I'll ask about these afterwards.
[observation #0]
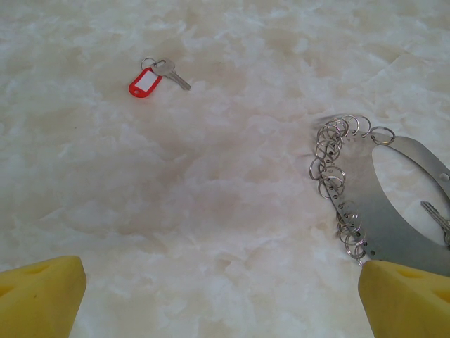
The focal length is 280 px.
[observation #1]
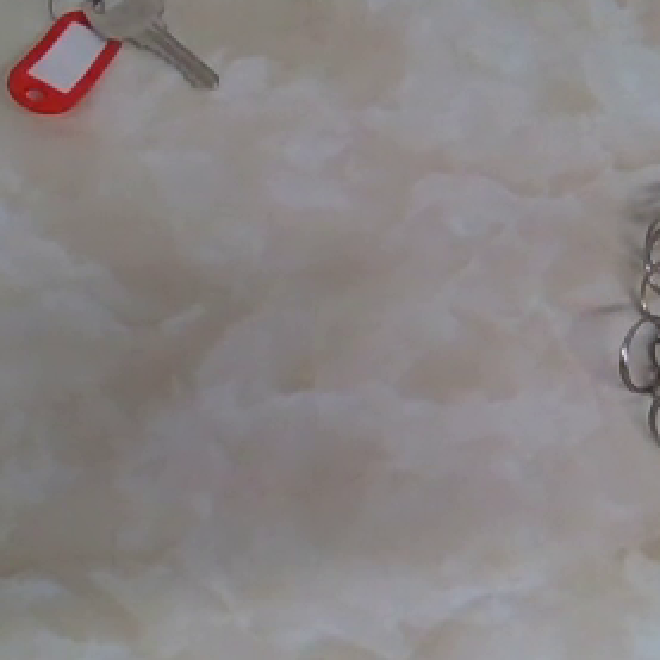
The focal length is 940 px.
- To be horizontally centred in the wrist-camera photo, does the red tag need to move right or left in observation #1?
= right
